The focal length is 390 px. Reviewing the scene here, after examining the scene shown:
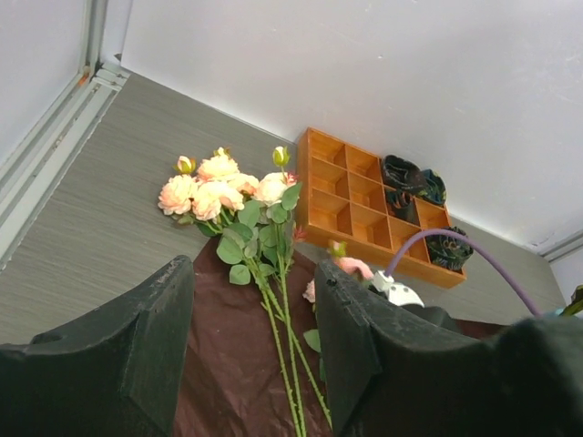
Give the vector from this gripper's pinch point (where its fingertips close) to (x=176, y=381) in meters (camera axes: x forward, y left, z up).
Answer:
(-0.034, 0.019, -0.030)

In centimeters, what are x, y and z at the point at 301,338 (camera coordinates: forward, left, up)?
(57.5, -1.3, -17.4)

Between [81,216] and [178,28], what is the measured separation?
0.392 m

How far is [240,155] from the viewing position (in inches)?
29.32

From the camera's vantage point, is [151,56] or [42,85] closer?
[42,85]

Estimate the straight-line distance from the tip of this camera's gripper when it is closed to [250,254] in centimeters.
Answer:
43.5

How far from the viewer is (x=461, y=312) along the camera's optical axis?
783 mm

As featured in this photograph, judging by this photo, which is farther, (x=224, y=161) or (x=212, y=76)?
(x=212, y=76)

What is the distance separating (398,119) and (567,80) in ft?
0.947

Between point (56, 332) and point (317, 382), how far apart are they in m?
0.520

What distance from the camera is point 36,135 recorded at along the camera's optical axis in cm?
59.5

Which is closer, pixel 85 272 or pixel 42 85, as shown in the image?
pixel 85 272

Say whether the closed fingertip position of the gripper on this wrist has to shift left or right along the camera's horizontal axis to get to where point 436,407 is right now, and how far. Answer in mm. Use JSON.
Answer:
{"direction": "right", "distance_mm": 35}

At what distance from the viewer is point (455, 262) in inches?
30.07

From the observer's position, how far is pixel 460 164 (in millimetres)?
891

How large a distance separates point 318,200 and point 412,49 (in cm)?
31.0

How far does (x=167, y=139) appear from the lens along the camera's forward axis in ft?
2.225

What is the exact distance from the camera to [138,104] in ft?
2.287

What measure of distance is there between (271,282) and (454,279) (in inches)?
15.03

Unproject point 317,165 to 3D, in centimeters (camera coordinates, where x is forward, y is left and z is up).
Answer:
(78.5, -5.0, 10.5)

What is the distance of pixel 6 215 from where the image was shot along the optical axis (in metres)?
0.488

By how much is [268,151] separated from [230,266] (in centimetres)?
29.0

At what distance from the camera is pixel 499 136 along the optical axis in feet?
2.730

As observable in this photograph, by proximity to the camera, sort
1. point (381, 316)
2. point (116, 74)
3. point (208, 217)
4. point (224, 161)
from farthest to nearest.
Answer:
point (116, 74)
point (224, 161)
point (208, 217)
point (381, 316)

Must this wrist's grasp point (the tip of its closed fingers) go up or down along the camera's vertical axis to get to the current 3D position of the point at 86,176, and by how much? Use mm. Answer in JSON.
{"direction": "up", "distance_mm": 82}

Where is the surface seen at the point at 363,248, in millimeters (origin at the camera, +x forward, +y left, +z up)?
(716, -128, -55)

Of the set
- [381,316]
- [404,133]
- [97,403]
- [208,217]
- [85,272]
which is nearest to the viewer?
[97,403]
